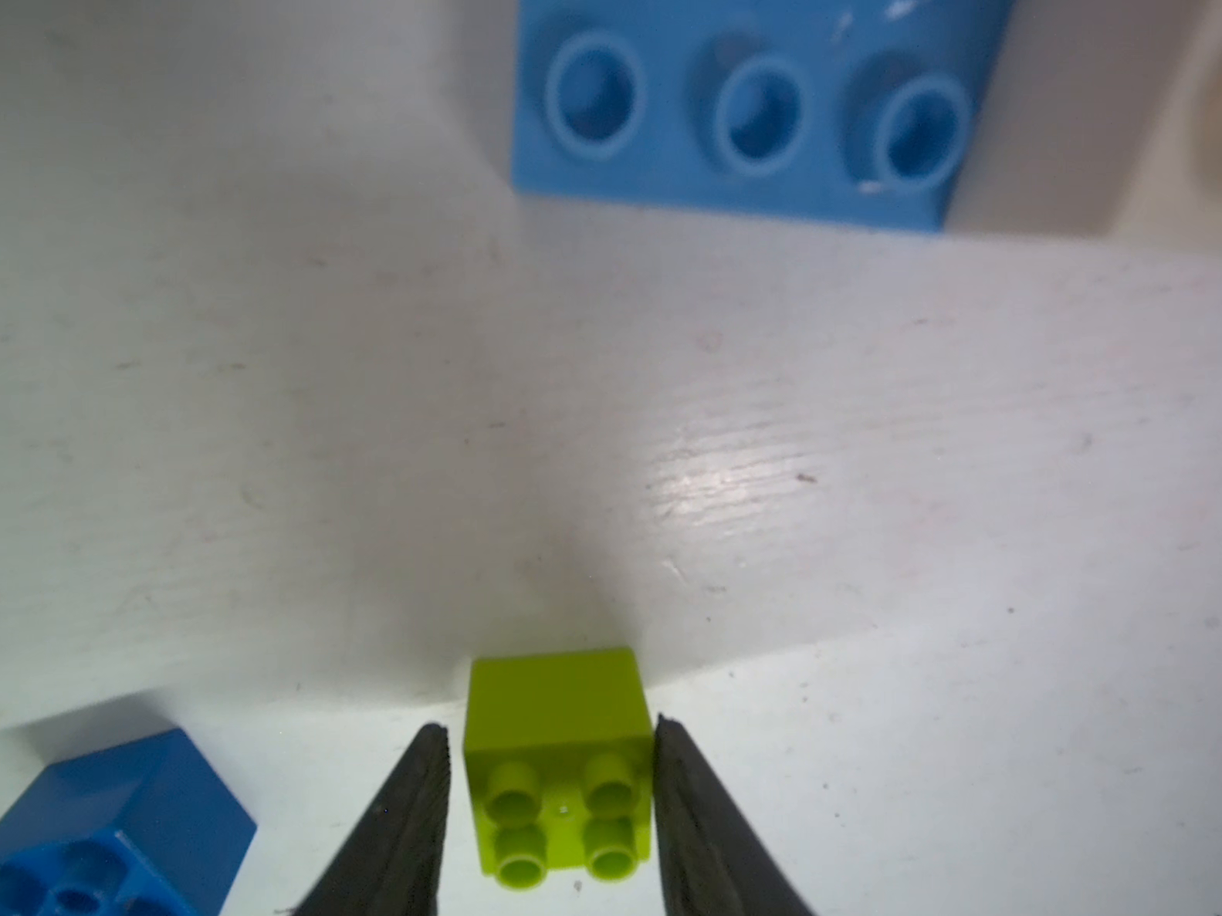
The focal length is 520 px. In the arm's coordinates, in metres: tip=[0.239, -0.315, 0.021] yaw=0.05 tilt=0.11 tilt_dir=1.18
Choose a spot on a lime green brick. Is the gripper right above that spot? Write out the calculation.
Lime green brick: at (556, 770)
Where the gripper would land: (557, 750)
Error right in the image ≈ -0.001 m
Error up in the image ≈ 0.005 m (measured in the arm's xy plane; from this camera angle, the point appears below the landing spot)
Image right, in the arm's axes = (cos(yaw), sin(yaw)) = (cos(0.05), sin(0.05)) = (0.999, 0.050)
Image up, in the arm's axes = (-sin(yaw), cos(yaw)) = (-0.050, 0.999)
Move = error right * image right + error up * image up = -0.001 * (0.999, 0.050) + 0.005 * (-0.050, 0.999) = (-0.001, 0.005) m
Target = tip + move = (0.239, -0.315) + (-0.001, 0.005) = (0.238, -0.310) m
Distance to move = sqrt((-0.001)^2 + 0.005^2) = 0.005 m
Lined up (within 0.02 m)? 0.005 < 0.02, so yes
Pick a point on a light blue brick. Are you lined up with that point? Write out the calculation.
Light blue brick: at (744, 113)
Where the gripper would land: (557, 750)
Error right in the image ≈ 0.023 m
Error up in the image ≈ 0.095 m
Image right, in the arm's axes = (cos(yaw), sin(yaw)) = (cos(0.05), sin(0.05)) = (0.999, 0.050)
Image up, in the arm's axes = (-sin(yaw), cos(yaw)) = (-0.050, 0.999)
Move = error right * image right + error up * image up = 0.023 * (0.999, 0.050) + 0.095 * (-0.050, 0.999) = (0.018, 0.096) m
Target = tip + move = (0.239, -0.315) + (0.018, 0.096) = (0.257, -0.219) m
Distance to move = sqrt(0.018^2 + 0.096^2) = 0.098 m
Lined up (within 0.02 m)? 0.098 >= 0.02, so no
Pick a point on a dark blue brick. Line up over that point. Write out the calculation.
Dark blue brick: at (110, 833)
Where the gripper would land: (557, 750)
Error right in the image ≈ -0.077 m
Error up in the image ≈ -0.006 m
Image right, in the arm's axes = (cos(yaw), sin(yaw)) = (cos(0.05), sin(0.05)) = (0.999, 0.050)
Image up, in the arm's axes = (-sin(yaw), cos(yaw)) = (-0.050, 0.999)
Move = error right * image right + error up * image up = -0.077 * (0.999, 0.050) + (-0.006) * (-0.050, 0.999) = (-0.077, -0.010) m
Target = tip + move = (0.239, -0.315) + (-0.077, -0.010) = (0.162, -0.325) m
Distance to move = sqrt((-0.077)^2 + (-0.010)^2) = 0.078 m
Lined up before the move (within 0.02 m)? 0.078 >= 0.02, so no
